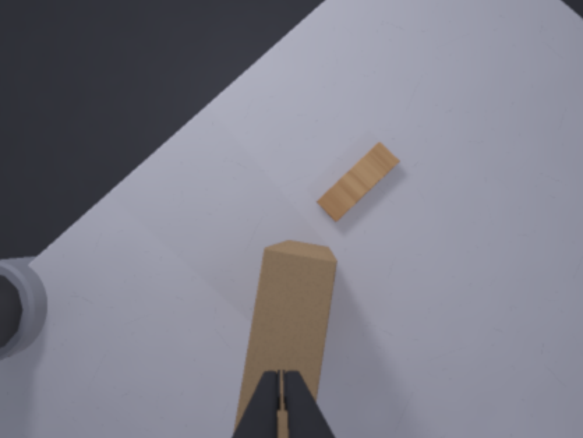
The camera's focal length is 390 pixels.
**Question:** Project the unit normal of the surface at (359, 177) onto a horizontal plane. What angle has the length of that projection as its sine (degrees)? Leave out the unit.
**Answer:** 0

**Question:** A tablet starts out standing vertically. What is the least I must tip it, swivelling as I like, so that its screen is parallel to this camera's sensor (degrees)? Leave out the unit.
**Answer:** 86

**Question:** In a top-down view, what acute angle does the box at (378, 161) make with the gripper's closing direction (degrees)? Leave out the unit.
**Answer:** 42

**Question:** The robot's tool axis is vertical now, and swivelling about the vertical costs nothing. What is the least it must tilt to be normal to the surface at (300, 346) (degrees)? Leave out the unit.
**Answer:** 0

